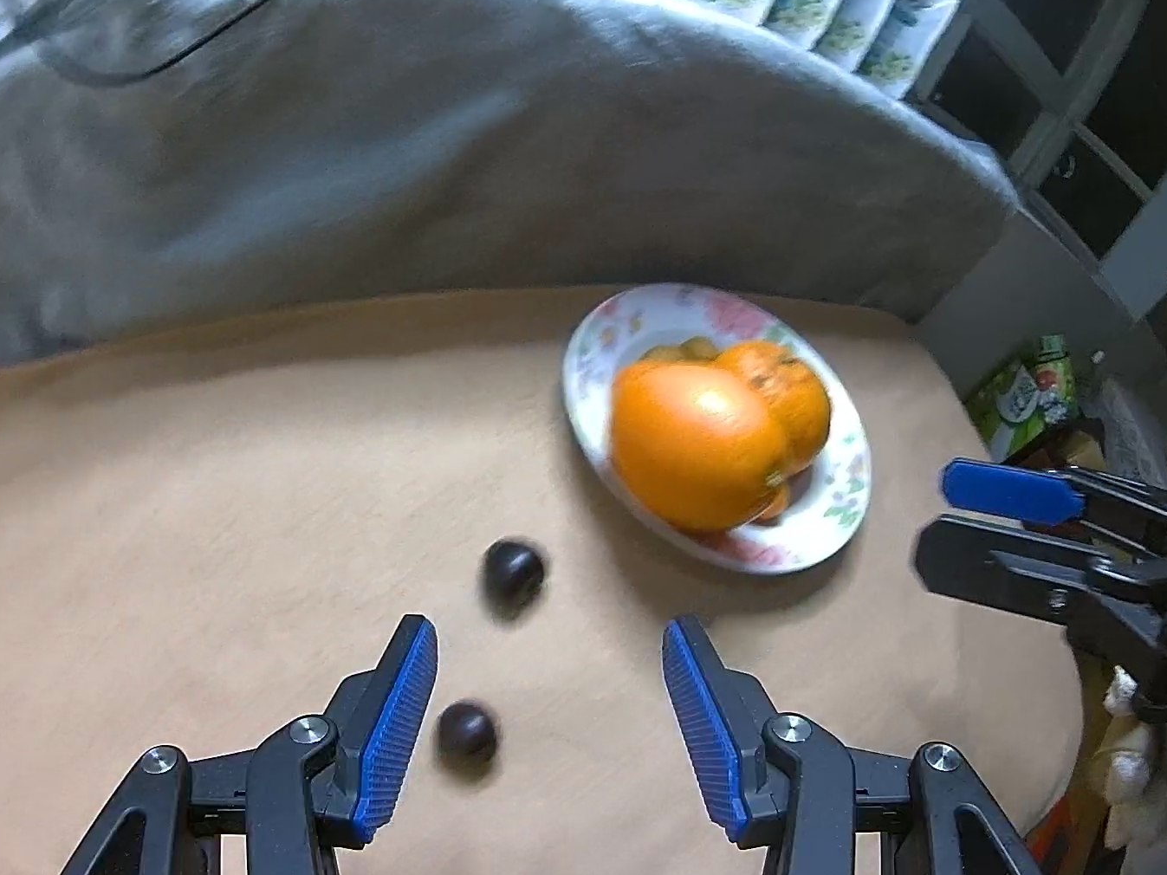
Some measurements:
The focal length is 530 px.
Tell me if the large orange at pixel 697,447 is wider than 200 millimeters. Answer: no
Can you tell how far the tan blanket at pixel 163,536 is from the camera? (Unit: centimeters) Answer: 17.8 centimeters
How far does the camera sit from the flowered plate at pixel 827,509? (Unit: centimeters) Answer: 24.8 centimeters
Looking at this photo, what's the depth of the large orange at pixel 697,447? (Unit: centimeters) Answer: 18.4 centimeters
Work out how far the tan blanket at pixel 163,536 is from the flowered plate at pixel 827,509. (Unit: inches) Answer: 12.3 inches
